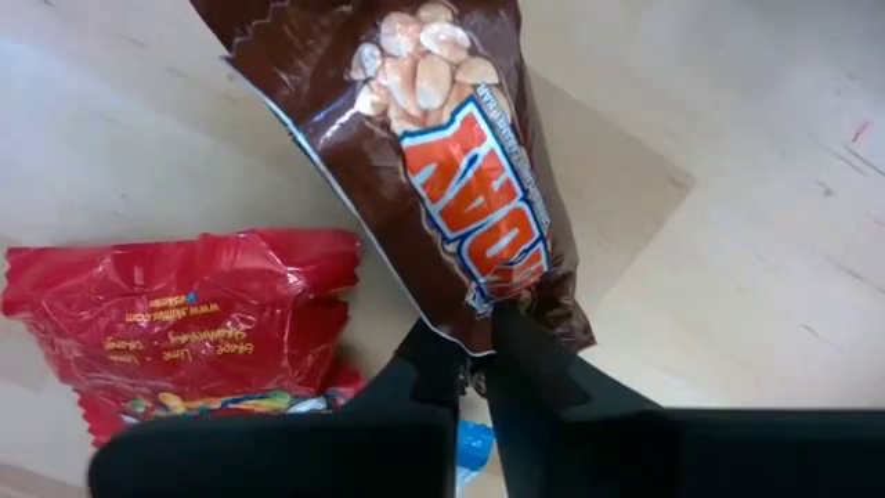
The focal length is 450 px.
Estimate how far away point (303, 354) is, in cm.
9.7
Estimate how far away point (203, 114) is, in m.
0.088
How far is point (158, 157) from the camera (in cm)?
9.1
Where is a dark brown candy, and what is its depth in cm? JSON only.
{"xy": [443, 152], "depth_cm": 7.3}
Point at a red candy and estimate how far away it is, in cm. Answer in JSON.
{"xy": [194, 318], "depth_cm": 9.3}
